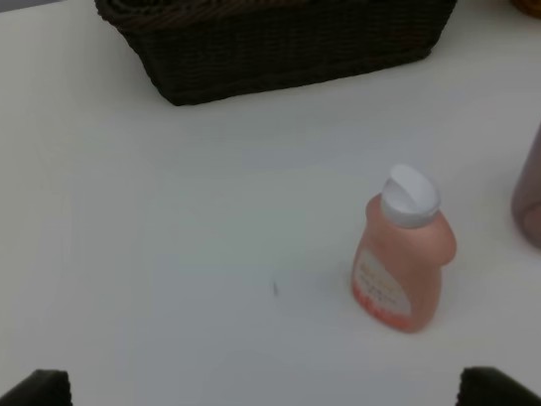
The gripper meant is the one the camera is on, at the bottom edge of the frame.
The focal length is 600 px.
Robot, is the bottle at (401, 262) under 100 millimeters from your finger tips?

No

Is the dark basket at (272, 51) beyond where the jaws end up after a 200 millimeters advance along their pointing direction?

Yes

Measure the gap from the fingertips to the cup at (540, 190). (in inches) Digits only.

11.8

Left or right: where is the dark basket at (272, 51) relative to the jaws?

right

